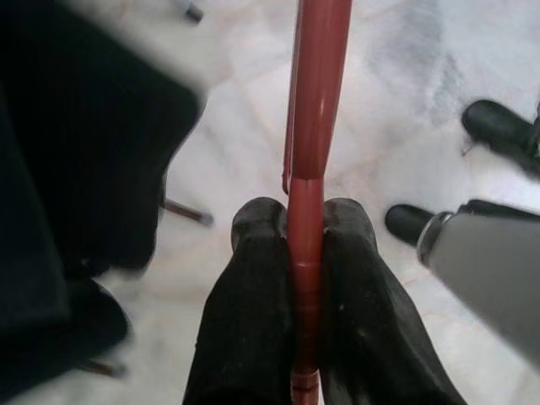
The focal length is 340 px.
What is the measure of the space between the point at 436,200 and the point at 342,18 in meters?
0.60

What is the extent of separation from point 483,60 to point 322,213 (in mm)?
673

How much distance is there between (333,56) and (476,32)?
0.68m

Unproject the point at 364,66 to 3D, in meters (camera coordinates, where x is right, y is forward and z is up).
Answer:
(0.169, 0.629, 0.256)

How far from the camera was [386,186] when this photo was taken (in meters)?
0.62

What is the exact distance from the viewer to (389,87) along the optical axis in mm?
619

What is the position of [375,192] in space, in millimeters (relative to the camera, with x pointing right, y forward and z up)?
(187, 623, 22)

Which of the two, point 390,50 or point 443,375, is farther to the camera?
point 390,50

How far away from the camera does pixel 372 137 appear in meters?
0.62

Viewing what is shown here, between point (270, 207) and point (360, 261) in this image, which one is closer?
point (360, 261)

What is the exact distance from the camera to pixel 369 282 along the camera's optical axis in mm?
62

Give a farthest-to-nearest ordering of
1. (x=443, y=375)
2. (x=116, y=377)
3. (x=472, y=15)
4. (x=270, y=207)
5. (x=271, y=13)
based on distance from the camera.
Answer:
(x=116, y=377)
(x=271, y=13)
(x=472, y=15)
(x=270, y=207)
(x=443, y=375)

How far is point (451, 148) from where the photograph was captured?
59.8 cm

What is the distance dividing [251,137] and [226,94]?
0.345ft

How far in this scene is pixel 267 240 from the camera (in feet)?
0.24

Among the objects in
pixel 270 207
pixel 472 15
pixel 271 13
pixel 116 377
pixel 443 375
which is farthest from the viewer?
pixel 116 377

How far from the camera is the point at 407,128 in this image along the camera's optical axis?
2.007 ft

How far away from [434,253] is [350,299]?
10.64 inches

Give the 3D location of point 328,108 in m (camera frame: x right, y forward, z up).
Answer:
(0.011, 0.068, 0.019)

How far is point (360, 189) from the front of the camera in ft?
2.06

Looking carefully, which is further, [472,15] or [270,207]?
[472,15]

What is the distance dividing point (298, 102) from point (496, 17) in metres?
0.71

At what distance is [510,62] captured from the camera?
58.0 cm
